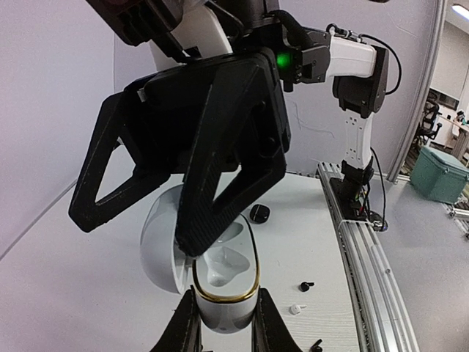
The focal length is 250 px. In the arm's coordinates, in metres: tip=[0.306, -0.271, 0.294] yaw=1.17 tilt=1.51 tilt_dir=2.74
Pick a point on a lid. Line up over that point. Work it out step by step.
Lid: pixel (157, 243)
Spot straight below the gripper: (226, 300)
Offset right in the image: about -0.026 m
Offset up in the image: about 0.002 m
Image right, in the arm's axes = (cos(yaw), sin(yaw)) = (cos(1.17), sin(1.17)) = (0.390, 0.921)
Image up, in the arm's axes = (-sin(yaw), cos(yaw)) = (-0.921, 0.390)
Move = offset right * image right + offset up * image up = -0.026 * (0.390, 0.921) + 0.002 * (-0.921, 0.390) = (-0.012, -0.023) m
New position = tip + move = (0.306, -0.271) + (-0.012, -0.023) = (0.294, -0.294) m
Length of the move = sqrt((-0.012)^2 + (-0.023)^2) = 0.026 m
Lined up before moving (within 0.02 m)? 0.026 >= 0.02, so no
